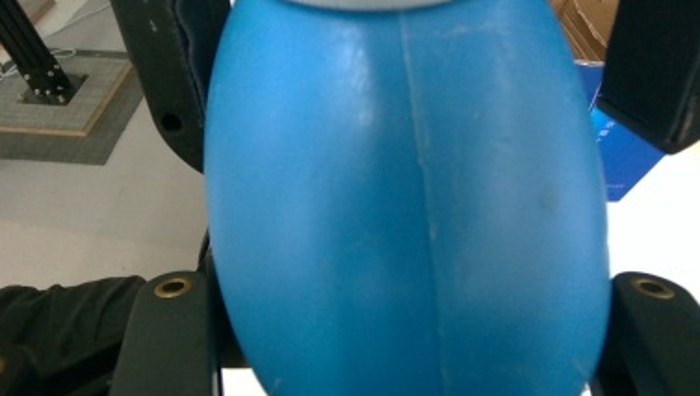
The distance from the camera to the spot at pixel column 195, row 225 comes out to 1149mm.
The spot at pixel column 188, row 238 and the spot at pixel column 71, row 131 sit about 608mm from each other.
As far as I can tell, the spot at pixel column 643, row 194 is 422mm from the camera.
Taking depth into account, the spot at pixel column 207, row 112 and the spot at pixel column 195, row 225 are 1171mm apart.
The spot at pixel column 643, row 194 and the spot at pixel column 190, row 246 are 1024mm apart.
The range from the camera to the spot at pixel column 71, row 131 is 1317mm.
Measured from the camera, the farther of the spot at pixel column 207, row 112 and the spot at pixel column 199, row 203 is the spot at pixel column 199, row 203.
